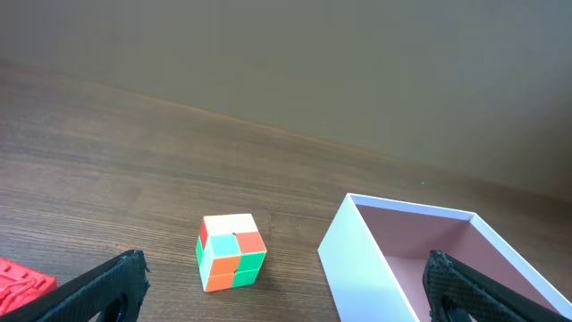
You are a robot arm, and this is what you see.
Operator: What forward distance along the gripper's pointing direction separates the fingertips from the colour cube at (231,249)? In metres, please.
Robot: ~0.122 m
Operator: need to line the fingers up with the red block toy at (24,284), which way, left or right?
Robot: Left
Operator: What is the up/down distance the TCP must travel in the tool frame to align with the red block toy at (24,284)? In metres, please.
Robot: 0.061 m down
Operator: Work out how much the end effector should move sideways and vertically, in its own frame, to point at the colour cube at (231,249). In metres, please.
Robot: 0.048 m to the left, 0.107 m down
